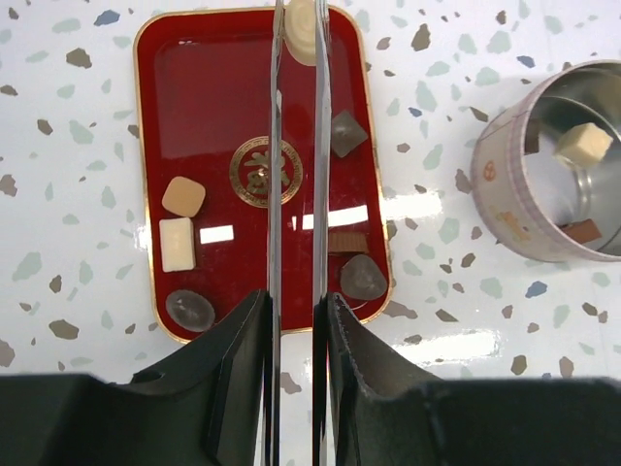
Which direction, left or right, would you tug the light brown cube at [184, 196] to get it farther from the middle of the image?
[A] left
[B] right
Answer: [A] left
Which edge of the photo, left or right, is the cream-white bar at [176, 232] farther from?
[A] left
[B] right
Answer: [B] right
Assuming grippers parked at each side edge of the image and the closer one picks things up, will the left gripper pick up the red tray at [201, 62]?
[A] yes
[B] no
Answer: [A] yes
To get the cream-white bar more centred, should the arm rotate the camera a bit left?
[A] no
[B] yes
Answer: [B] yes
